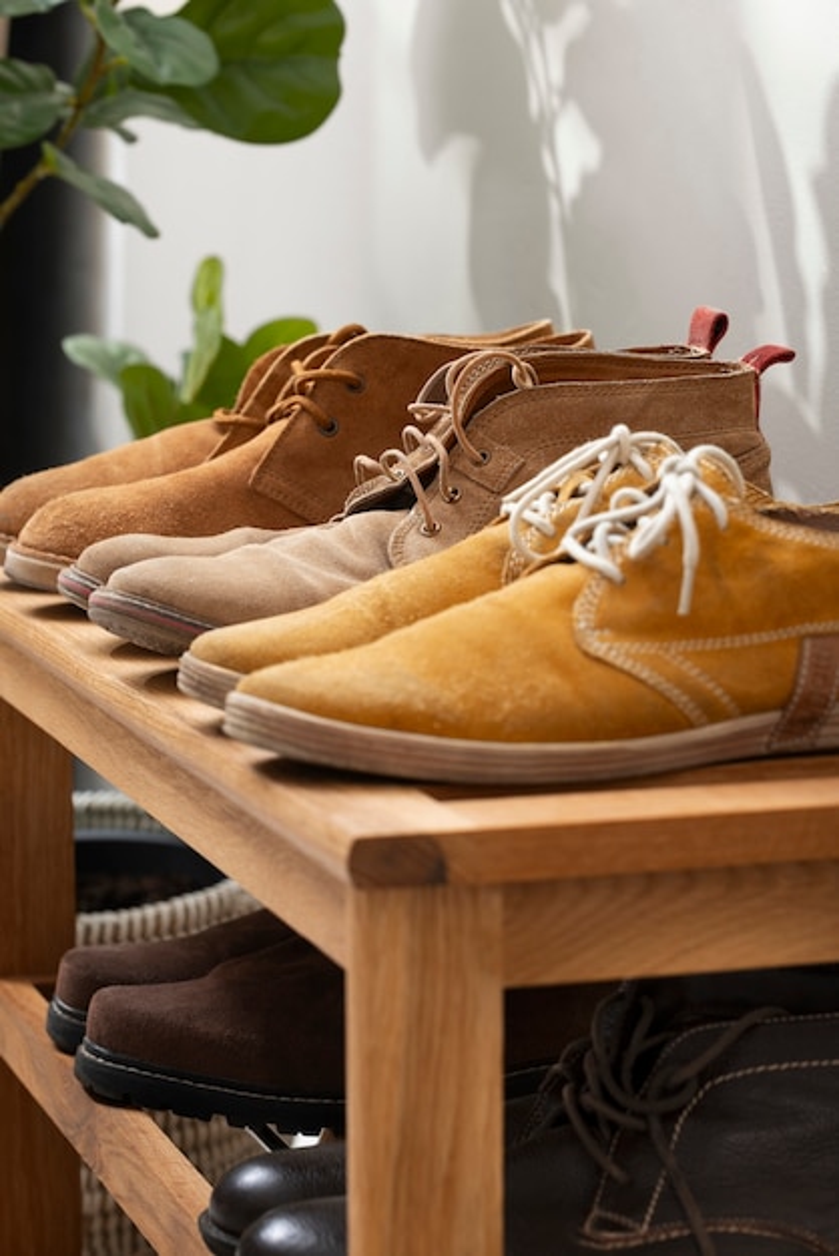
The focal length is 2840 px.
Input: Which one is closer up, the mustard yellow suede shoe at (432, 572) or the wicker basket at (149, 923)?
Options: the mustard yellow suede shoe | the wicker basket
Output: the mustard yellow suede shoe
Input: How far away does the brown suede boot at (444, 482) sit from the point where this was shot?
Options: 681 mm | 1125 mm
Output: 1125 mm
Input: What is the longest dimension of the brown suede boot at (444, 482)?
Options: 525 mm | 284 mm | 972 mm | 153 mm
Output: 284 mm
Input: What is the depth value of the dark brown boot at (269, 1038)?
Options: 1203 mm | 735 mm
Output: 1203 mm
